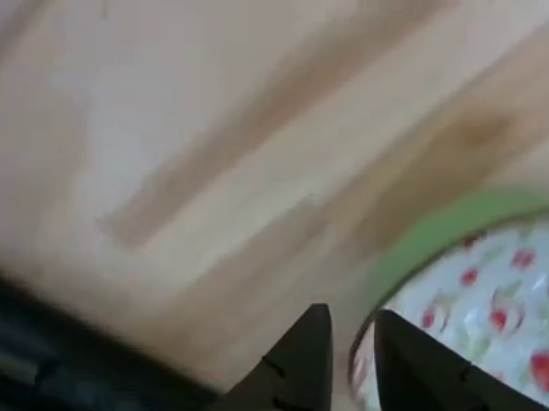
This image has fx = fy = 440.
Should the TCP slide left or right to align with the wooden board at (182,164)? left
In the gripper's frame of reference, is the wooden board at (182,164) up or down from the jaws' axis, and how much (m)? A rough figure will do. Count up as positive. 0.03
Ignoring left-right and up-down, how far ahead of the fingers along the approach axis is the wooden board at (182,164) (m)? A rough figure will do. 0.06
